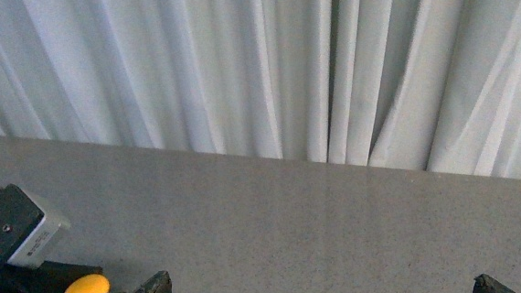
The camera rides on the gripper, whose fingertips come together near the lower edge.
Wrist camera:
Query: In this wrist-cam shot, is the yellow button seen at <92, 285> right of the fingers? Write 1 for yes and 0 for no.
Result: 0
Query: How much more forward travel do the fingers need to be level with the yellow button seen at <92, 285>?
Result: 16.5 centimetres
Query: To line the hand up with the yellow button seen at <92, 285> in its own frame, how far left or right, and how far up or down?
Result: left 18.6 centimetres and down 15.5 centimetres
